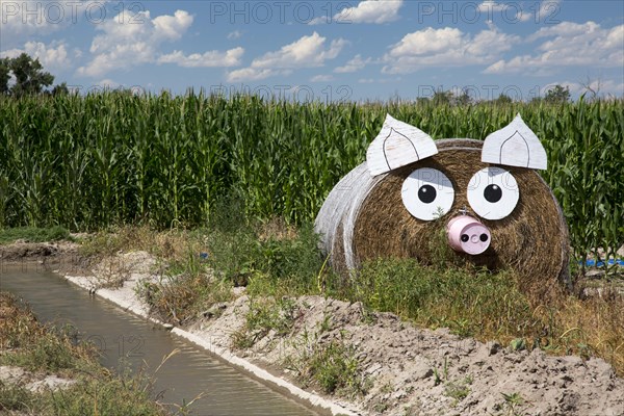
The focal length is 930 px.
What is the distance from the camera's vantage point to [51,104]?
20.7 meters

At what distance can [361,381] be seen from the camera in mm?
7863

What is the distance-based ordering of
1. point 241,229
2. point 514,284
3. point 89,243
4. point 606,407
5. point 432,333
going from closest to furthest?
point 606,407
point 432,333
point 514,284
point 241,229
point 89,243

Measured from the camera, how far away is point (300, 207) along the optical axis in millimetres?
17703

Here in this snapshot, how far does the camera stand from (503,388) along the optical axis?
6859mm

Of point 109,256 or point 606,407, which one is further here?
point 109,256

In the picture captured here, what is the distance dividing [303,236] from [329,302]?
7.29 ft

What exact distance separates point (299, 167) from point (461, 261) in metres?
7.23

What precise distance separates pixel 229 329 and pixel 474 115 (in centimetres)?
877

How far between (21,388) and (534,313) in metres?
4.95

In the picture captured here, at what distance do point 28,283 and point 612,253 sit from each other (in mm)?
9258

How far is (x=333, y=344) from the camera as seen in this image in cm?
848

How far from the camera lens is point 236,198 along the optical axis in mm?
18578

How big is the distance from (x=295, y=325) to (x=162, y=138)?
35.0 feet

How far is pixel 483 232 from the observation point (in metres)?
10.7

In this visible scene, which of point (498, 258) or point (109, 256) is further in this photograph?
point (109, 256)

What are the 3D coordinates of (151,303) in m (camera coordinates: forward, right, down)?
(12.13, -2.10, 1.24)

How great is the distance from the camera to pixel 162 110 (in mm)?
20078

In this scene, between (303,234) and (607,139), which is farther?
(607,139)

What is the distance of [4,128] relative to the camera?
20.3 metres

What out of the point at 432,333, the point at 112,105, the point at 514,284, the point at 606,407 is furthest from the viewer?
the point at 112,105

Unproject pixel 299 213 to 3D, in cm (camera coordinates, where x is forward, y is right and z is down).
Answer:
(1808, -25, 11)

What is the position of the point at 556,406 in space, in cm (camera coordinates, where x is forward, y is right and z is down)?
(653, 172, 139)
